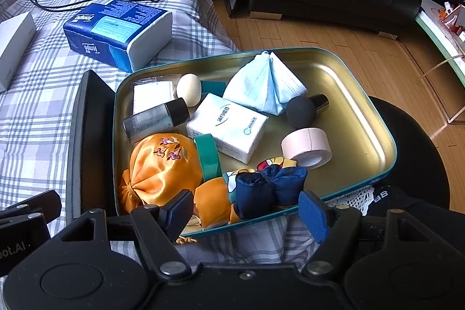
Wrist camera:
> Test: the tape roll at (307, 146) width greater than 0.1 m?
No
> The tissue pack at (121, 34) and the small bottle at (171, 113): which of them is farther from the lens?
tissue pack
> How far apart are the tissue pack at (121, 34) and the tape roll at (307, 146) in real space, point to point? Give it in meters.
0.266
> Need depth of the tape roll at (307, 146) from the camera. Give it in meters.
0.227
